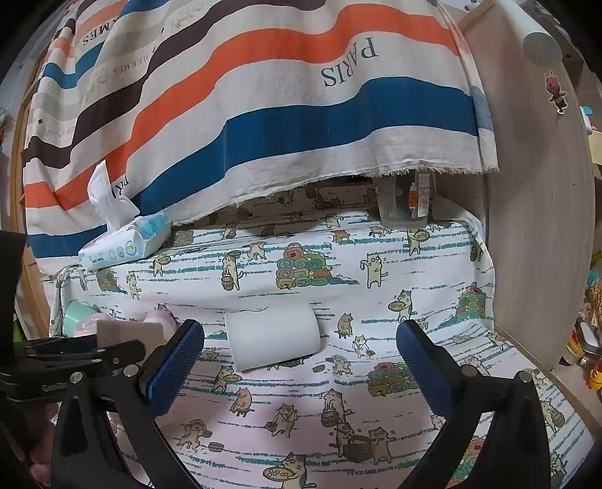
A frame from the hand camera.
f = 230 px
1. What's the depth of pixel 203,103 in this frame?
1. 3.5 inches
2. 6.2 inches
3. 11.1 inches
3
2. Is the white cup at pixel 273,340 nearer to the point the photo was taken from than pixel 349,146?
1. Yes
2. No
1
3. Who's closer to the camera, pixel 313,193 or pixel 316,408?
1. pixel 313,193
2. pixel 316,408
2
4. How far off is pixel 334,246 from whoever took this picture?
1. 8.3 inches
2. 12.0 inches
2
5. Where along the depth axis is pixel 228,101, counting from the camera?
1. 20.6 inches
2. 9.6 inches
2
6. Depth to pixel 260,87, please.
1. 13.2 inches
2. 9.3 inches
2
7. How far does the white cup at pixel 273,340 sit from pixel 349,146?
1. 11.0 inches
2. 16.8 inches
1
